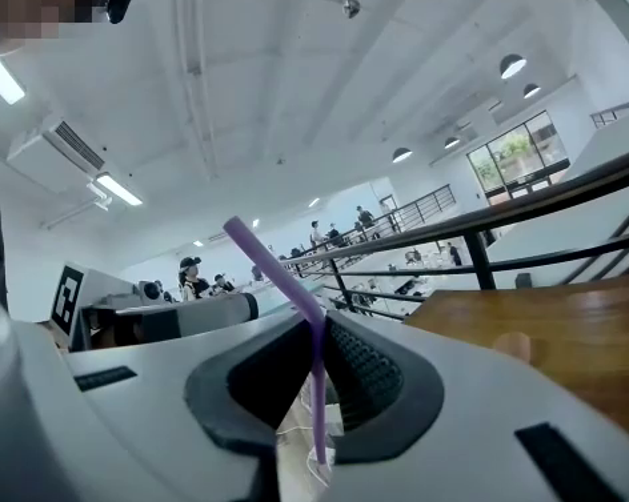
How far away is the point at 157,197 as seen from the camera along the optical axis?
12.692ft

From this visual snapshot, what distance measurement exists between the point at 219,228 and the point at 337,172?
341.3cm

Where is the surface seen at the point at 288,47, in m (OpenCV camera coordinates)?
(-0.369, -2.685, 1.830)

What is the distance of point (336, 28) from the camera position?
174.5cm

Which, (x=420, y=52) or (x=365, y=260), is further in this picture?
(x=365, y=260)

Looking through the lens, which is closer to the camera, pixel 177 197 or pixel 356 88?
pixel 356 88

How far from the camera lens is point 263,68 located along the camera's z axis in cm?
210.4

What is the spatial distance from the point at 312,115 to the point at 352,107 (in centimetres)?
100.7

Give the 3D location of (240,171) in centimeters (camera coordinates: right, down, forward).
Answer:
(-181.6, -189.4, 443.4)

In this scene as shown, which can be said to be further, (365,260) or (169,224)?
(365,260)

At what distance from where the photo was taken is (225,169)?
4314mm

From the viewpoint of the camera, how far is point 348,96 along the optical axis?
134.02 inches

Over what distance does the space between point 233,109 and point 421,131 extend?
232.15 inches

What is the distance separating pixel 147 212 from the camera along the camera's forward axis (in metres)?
3.837

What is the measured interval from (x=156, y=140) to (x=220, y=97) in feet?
4.087

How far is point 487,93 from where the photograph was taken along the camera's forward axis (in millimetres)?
3336

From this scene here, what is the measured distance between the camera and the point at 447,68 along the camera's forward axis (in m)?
2.821

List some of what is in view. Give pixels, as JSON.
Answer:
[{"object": "purple straw", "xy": [316, 397]}]
